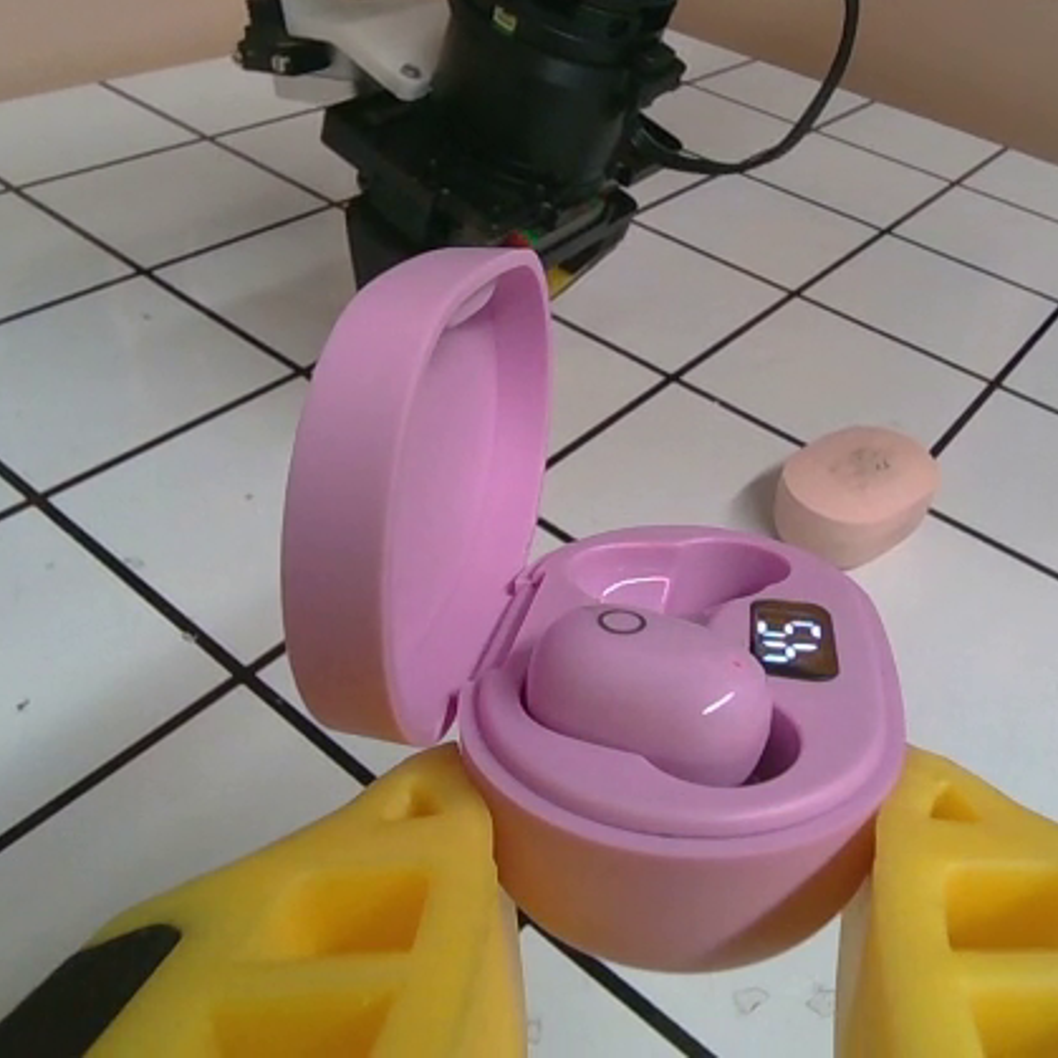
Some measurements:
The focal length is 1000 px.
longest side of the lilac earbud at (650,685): 2.0 centimetres.
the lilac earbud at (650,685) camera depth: 8.0 centimetres.
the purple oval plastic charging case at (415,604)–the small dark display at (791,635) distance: 3.7 centimetres.
